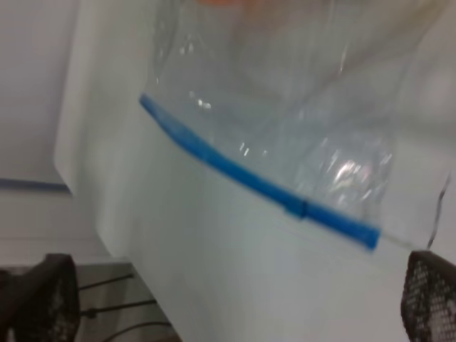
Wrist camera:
Q: What is the depth value of the zipper strip at <249, 182>?
A: about 0.361 m
Q: Where does the zipper strip at <249, 182> sit, left or right, with respect to the gripper?
A: right
